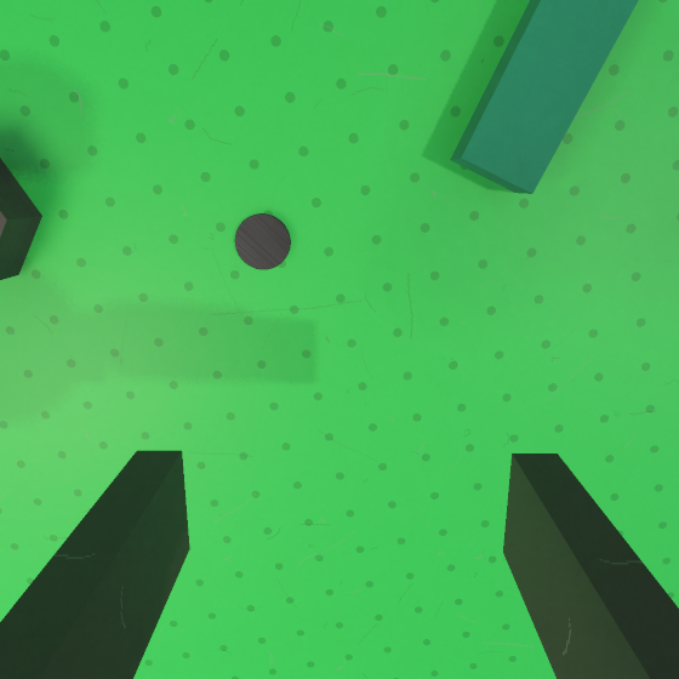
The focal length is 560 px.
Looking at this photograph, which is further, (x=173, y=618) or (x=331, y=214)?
(x=173, y=618)

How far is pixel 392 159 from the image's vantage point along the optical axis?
0.178m

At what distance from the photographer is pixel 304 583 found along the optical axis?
221mm

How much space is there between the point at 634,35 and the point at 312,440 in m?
0.165

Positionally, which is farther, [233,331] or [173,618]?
[173,618]

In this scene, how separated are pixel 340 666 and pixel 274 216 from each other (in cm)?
18.3

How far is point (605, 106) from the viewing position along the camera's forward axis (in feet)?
0.567

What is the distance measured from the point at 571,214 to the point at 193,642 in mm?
217

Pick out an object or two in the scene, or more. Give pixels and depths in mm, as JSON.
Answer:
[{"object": "block", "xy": [540, 89], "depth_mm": 156}, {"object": "coin", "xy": [262, 241], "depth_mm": 183}]

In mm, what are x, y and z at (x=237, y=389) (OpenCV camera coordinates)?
(-36, 18, 199)

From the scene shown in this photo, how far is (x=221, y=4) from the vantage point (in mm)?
166

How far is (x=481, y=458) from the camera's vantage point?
0.674ft

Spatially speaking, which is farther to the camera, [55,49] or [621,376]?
[621,376]

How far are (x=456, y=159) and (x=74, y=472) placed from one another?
174 mm

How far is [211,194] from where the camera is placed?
0.181 metres

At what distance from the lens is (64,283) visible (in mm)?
189

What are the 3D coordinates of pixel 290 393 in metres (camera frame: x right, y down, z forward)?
(-0.017, 0.019, 0.199)

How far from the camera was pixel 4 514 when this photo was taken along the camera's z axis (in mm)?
214
